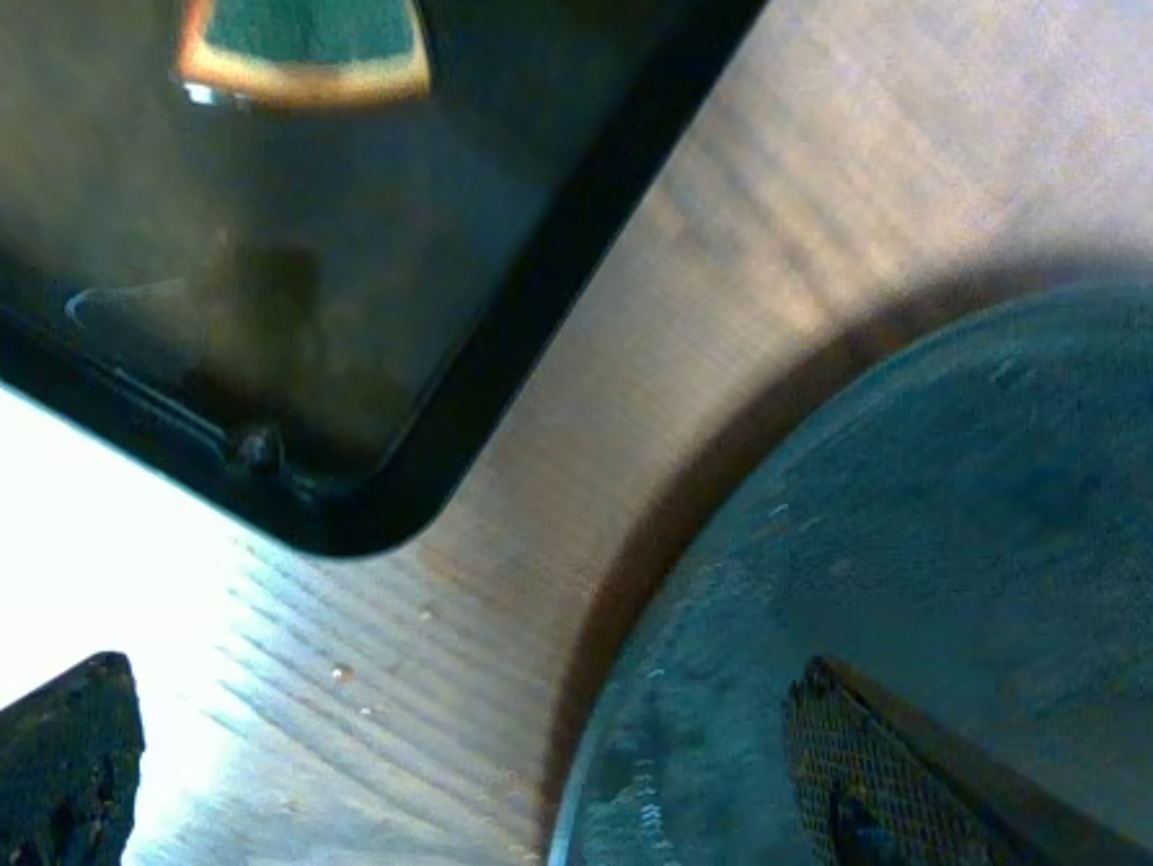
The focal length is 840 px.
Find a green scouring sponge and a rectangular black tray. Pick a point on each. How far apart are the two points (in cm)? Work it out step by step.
Green scouring sponge: at (298, 24), depth ≈ 17.4 cm
Rectangular black tray: at (345, 515), depth ≈ 20.5 cm
Difference across the image ≈ 10.6 cm
Depth difference = 20.5 - 17.4 = 3.1 cm
Straight-line distance = √(difference across the image² + depth difference²) = √(10.6² + 3.1²) = 11.0 cm
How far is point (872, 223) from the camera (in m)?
0.25
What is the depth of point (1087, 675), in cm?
29.2
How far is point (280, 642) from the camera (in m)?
0.22
